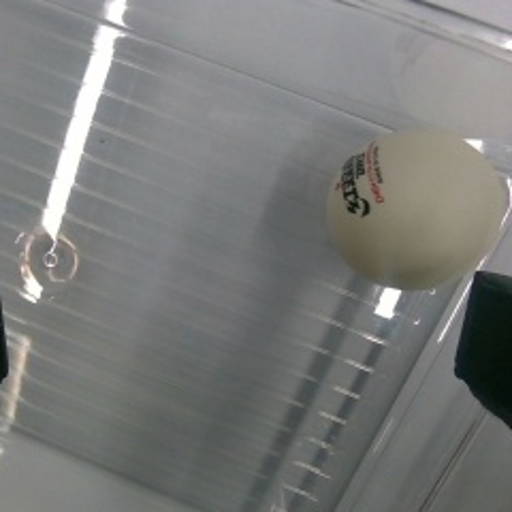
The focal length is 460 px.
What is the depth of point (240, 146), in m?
0.14
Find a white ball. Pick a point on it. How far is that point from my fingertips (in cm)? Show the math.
Where the fingertips would meet: at (229, 287), depth ≈ 11.4 cm
White ball: at (417, 197), depth ≈ 10.2 cm
Ahead = object depth − fingertip depth = 10.2 − 11.4 = -1.2 cm
Right of the fingertips ≈ 4.1 cm
Down from the fingertips ≈ -2.0 cm
Straight-line distance = √(ahead² + right² + down²) = √((-1.2)² + 4.1² + (-2.0)²) = 4.7 cm
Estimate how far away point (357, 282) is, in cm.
15.0
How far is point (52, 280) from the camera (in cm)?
16.5
